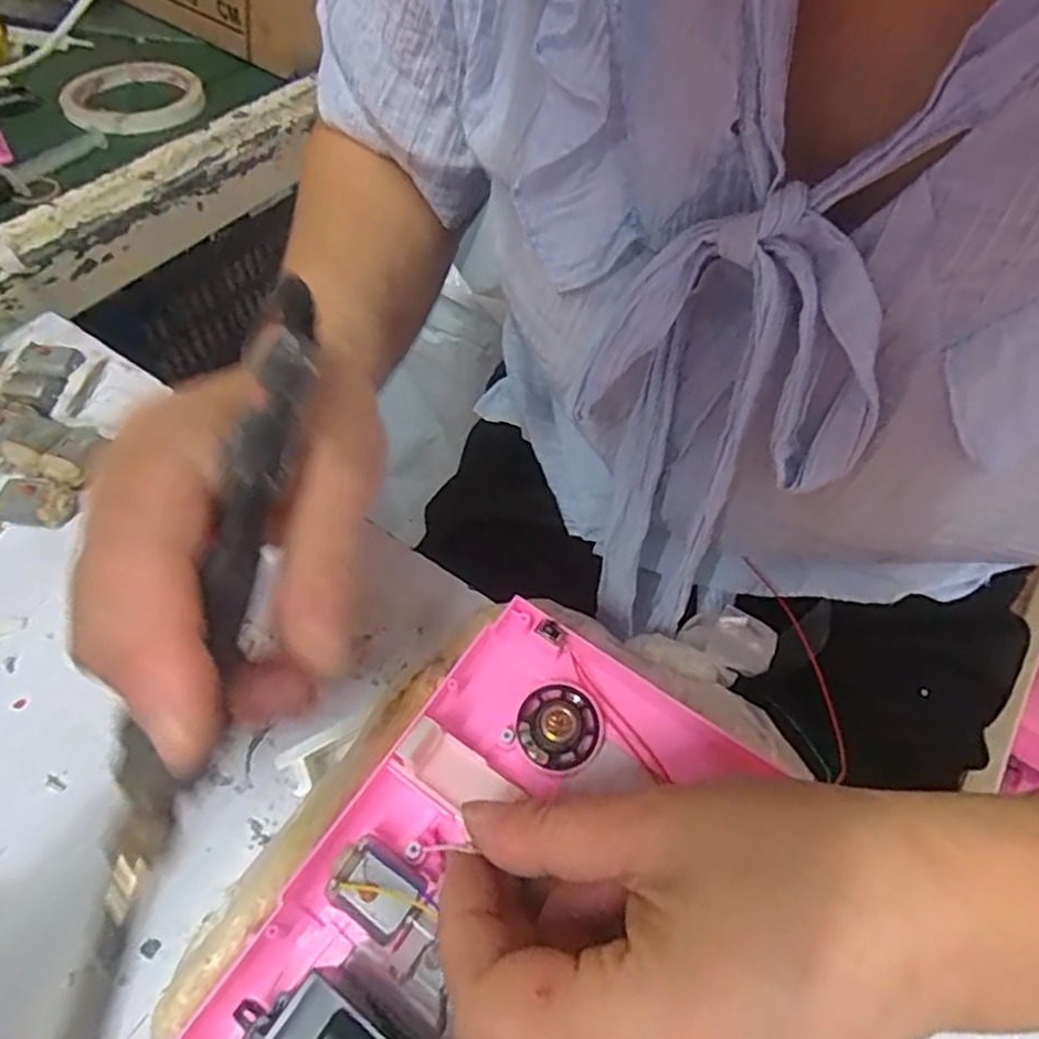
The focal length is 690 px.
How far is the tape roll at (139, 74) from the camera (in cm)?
53.5
